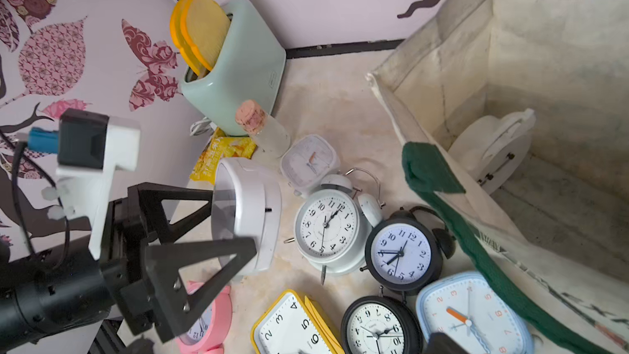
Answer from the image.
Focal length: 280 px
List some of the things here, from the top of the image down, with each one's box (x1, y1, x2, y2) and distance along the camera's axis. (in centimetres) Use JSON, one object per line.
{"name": "glass bottle with cork", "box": [235, 100, 291, 158], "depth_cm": 51.9}
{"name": "yellow snack packet", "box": [190, 128, 257, 184], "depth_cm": 62.1}

